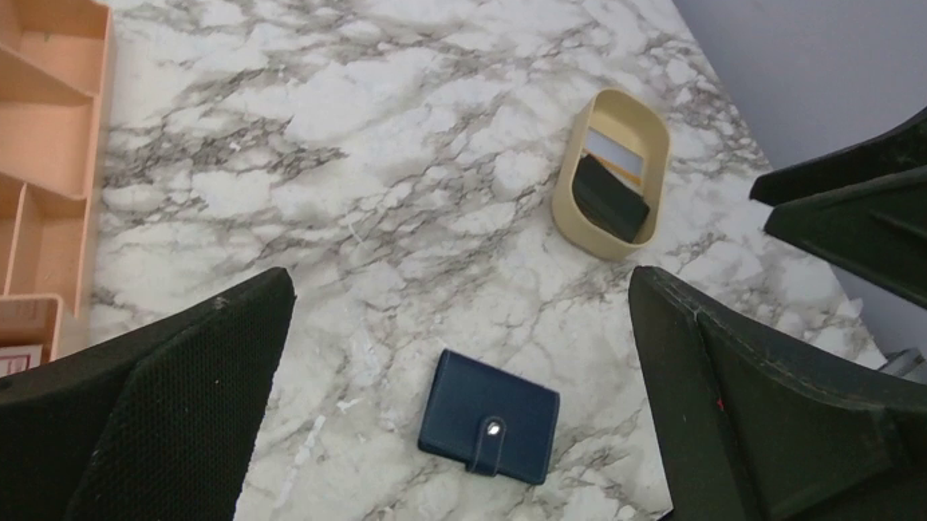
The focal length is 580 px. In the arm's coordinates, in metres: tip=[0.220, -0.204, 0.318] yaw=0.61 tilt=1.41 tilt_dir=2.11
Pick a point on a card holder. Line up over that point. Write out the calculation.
Card holder: pixel (489, 421)
Where the gripper would land: (292, 441)
Error right in the image ≈ 0.137 m
Error up in the image ≈ 0.019 m
Image right, in the arm's axes = (cos(yaw), sin(yaw)) = (cos(0.61), sin(0.61)) = (0.820, 0.573)
Image up, in the arm's axes = (-sin(yaw), cos(yaw)) = (-0.573, 0.820)
Move = error right · image right + error up · image up = 0.137 · (0.820, 0.573) + 0.019 · (-0.573, 0.820) = (0.101, 0.094) m
Target = tip + move = (0.220, -0.204) + (0.101, 0.094) = (0.321, -0.110) m
Distance to move = √(0.101² + 0.094²) = 0.138 m
Lined up to begin with (within 0.02 m)? 0.138 ≥ 0.02, so no
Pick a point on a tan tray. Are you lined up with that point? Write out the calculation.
Tan tray: pixel (12, 131)
Where the gripper would land: (292, 441)
Error right in the image ≈ -0.210 m
Error up in the image ≈ 0.172 m
Image right, in the arm's axes = (cos(yaw), sin(yaw)) = (cos(0.61), sin(0.61)) = (0.820, 0.573)
Image up, in the arm's axes = (-sin(yaw), cos(yaw)) = (-0.573, 0.820)
Move = error right · image right + error up · image up = -0.210 · (0.820, 0.573) + 0.172 · (-0.573, 0.820) = (-0.271, 0.021) m
Target = tip + move = (0.220, -0.204) + (-0.271, 0.021) = (-0.051, -0.183) m
Distance to move = √((-0.271)² + 0.021²) = 0.272 m
Lined up (within 0.02 m)? 0.272 ≥ 0.02, so no
